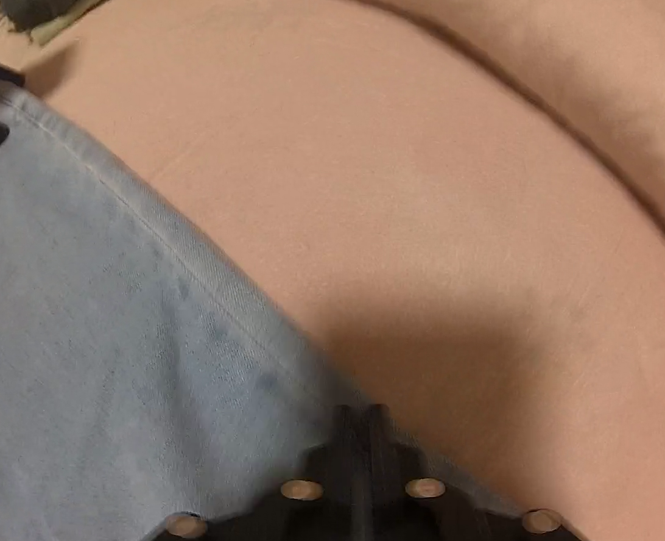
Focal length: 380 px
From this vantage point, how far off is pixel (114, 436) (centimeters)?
10.5 centimeters
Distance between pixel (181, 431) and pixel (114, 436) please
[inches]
1.1 inches
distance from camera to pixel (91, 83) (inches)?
7.7 inches
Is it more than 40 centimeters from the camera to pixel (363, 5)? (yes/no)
no
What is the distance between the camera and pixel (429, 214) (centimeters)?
15.0 centimeters
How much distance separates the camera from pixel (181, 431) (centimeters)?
10.7 centimeters
